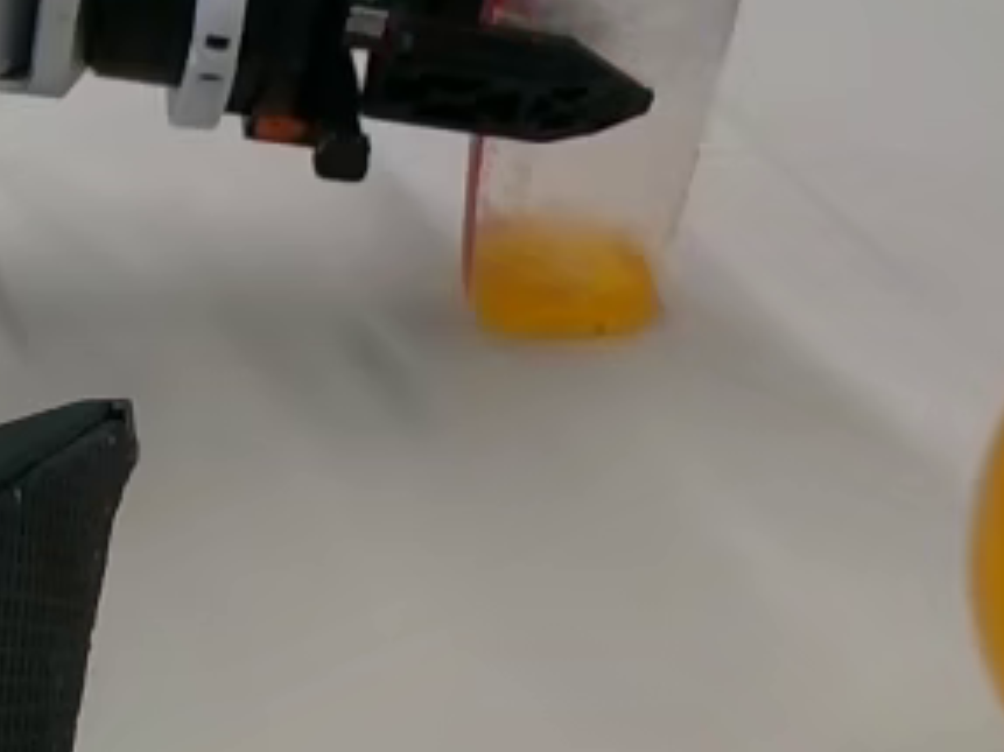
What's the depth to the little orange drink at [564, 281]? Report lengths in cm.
39.5 cm.

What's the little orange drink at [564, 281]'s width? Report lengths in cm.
3.4 cm.

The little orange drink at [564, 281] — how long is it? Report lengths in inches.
2.2 in.

